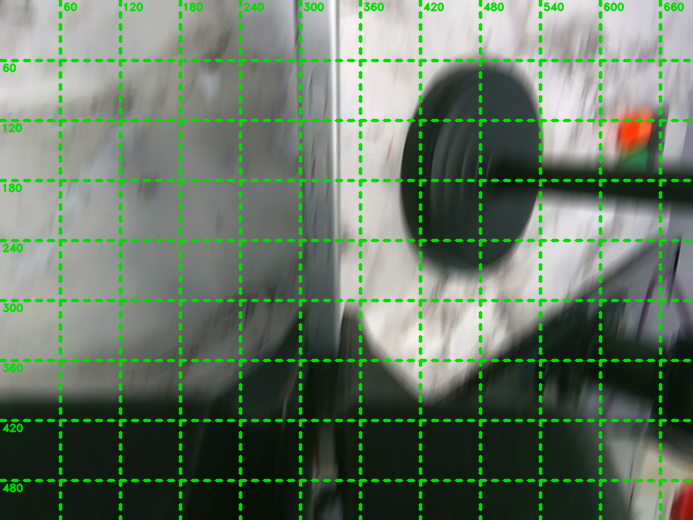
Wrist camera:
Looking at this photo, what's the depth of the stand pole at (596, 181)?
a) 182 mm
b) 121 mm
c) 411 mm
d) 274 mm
a) 182 mm
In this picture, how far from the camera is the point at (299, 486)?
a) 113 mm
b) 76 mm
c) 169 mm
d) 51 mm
b) 76 mm
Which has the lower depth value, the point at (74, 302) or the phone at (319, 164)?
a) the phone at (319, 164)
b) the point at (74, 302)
a) the phone at (319, 164)
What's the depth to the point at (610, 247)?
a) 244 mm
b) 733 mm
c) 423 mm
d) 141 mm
c) 423 mm
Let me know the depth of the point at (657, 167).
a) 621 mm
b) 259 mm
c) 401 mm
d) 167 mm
d) 167 mm
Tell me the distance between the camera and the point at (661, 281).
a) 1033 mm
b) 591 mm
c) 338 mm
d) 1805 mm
b) 591 mm
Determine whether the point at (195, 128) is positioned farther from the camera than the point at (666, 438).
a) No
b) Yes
a) No
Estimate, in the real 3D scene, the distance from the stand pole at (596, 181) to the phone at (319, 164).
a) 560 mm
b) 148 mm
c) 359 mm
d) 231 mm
b) 148 mm
